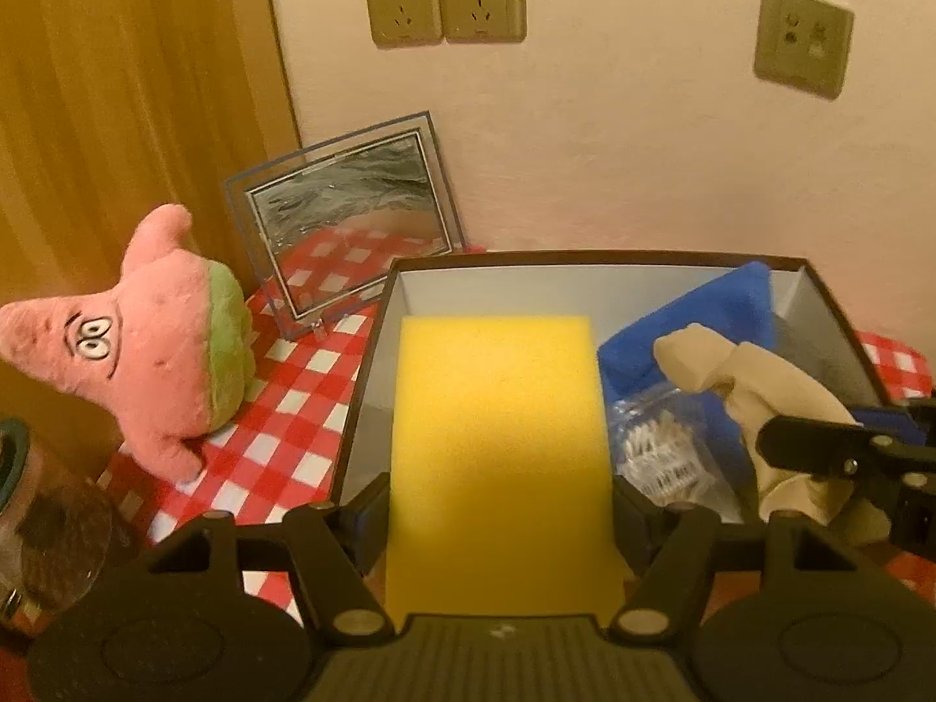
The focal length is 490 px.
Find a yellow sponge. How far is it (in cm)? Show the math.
Pixel: (499, 512)
Edges: (391, 471), (609, 471)
Span in pixels = 609 − 391 = 218 px
Physical span ≈ 6.3 cm
Distance = focal length × physical span ÷ span in pixels = 490 × 6.3 ÷ 218 = 14.2 cm
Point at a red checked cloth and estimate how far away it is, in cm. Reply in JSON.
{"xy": [267, 463], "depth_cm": 37.0}
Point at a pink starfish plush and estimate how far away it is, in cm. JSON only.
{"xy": [155, 348], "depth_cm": 29.9}
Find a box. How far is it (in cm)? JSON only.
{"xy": [611, 286], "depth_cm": 36.6}
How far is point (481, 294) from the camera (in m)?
0.377
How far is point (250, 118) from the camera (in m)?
0.448
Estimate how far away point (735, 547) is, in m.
0.086
